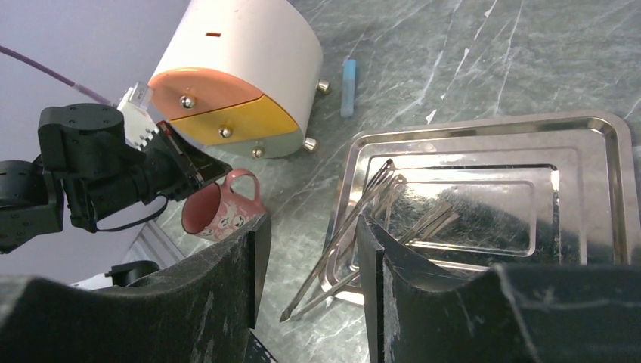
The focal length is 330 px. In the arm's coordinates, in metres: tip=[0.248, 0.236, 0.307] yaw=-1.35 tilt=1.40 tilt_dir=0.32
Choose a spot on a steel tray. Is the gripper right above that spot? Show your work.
Steel tray: at (605, 144)
Going straight down, the gripper lands at: (454, 304)
Error right in the picture: about 0.190 m
Error up in the picture: about 0.152 m
Picture right, in the arm's axes = (cos(yaw), sin(yaw)) = (cos(-1.35), sin(-1.35)) = (0.219, -0.976)
Picture up, in the arm's axes = (-sin(yaw), cos(yaw)) = (0.976, 0.219)
Move = error right * picture right + error up * picture up = 0.190 * (0.219, -0.976) + 0.152 * (0.976, 0.219) = (0.190, -0.152) m
Target = tip + move = (0.248, 0.236) + (0.190, -0.152) = (0.438, 0.084) m
Length of the move = sqrt(0.190^2 + (-0.152)^2) = 0.243 m
Lined up (within 0.02 m)? 0.243 >= 0.02, so no
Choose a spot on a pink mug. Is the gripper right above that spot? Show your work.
Pink mug: at (220, 208)
Going straight down, the gripper lands at: (454, 304)
Error right in the picture: about -0.298 m
Error up in the picture: about 0.147 m
Picture right, in the arm's axes = (cos(yaw), sin(yaw)) = (cos(-1.35), sin(-1.35)) = (0.219, -0.976)
Picture up, in the arm's axes = (-sin(yaw), cos(yaw)) = (0.976, 0.219)
Move = error right * picture right + error up * picture up = -0.298 * (0.219, -0.976) + 0.147 * (0.976, 0.219) = (0.078, 0.323) m
Target = tip + move = (0.248, 0.236) + (0.078, 0.323) = (0.326, 0.559) m
Length of the move = sqrt(0.078^2 + 0.323^2) = 0.332 m
Lined up (within 0.02 m)? 0.332 >= 0.02, so no
